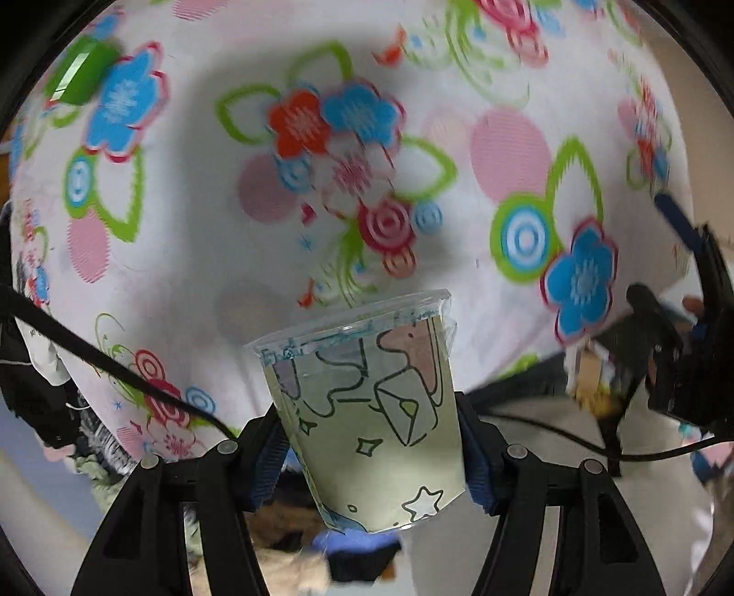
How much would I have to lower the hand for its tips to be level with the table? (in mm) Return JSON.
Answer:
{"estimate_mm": 41}
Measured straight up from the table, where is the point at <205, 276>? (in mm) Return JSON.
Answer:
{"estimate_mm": 0}
